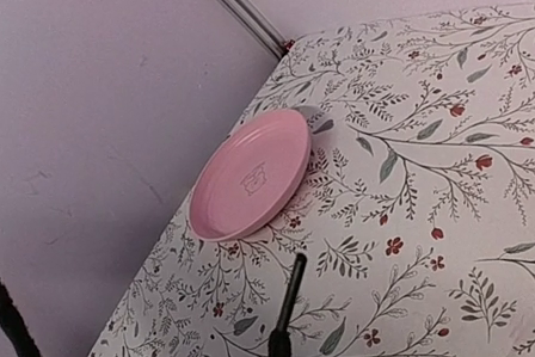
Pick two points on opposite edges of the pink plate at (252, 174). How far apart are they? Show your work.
Real span ~ 19.3 cm
Opposite edges: (196, 232), (306, 123)
Span in pixels = sqrt((306 - 196)**2 + (232 - 123)**2) = 155 px
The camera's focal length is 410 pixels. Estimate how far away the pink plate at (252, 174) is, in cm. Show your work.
Depth = focal length * real span / span in pixels = 410 * 19.3 / 155 = 51.1 cm
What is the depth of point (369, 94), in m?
0.459
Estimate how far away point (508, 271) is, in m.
0.247
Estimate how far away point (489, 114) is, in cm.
32.5
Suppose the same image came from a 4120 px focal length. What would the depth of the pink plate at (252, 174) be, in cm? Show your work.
Depth = focal length * real span / span in pixels = 4120 * 19.3 / 155 = 513.0 cm
